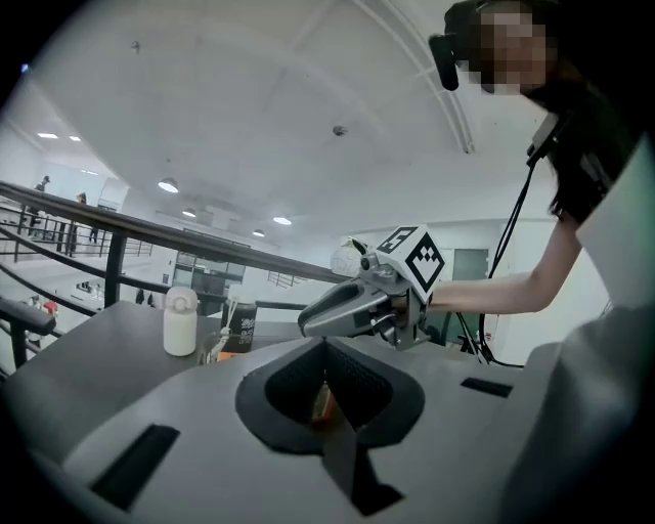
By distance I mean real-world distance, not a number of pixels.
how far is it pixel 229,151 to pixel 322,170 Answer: 223.3 centimetres
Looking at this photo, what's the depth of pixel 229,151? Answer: 274.7 centimetres
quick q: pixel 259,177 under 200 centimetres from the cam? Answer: no
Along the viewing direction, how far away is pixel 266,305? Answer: 69.9 centimetres
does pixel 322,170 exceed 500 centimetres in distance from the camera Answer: no
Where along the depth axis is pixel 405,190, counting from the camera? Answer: 265.1 centimetres
